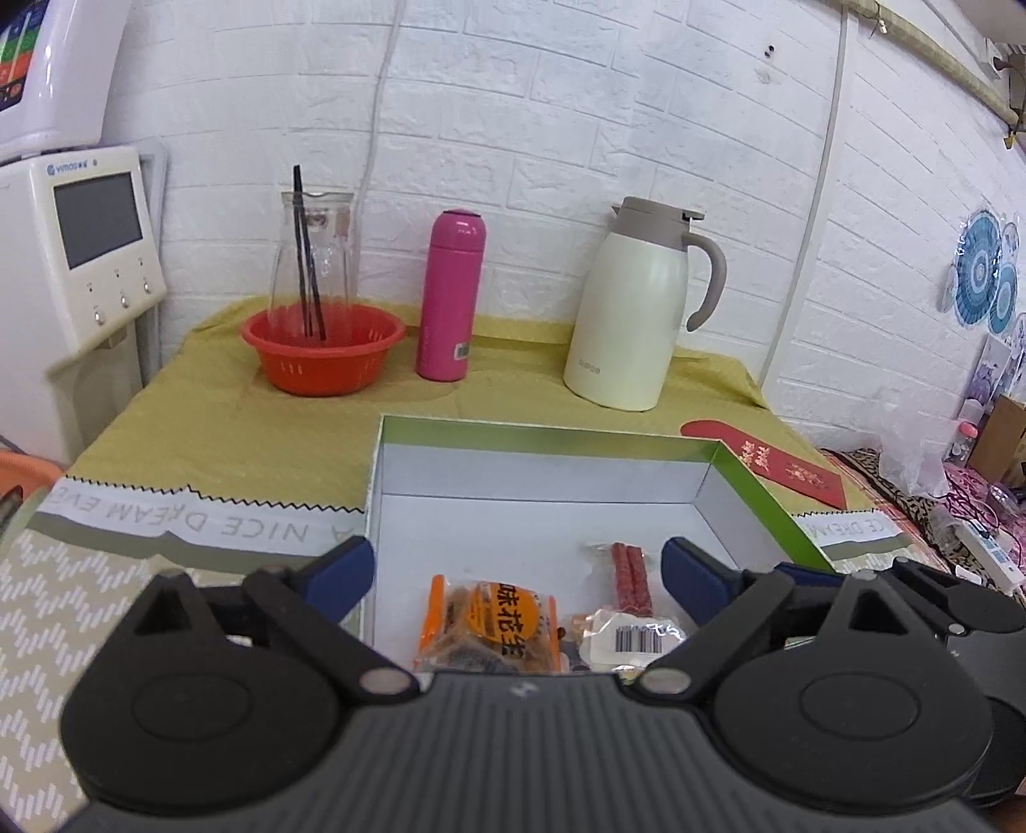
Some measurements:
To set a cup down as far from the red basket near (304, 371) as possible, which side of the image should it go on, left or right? right
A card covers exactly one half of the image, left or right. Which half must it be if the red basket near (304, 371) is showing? right
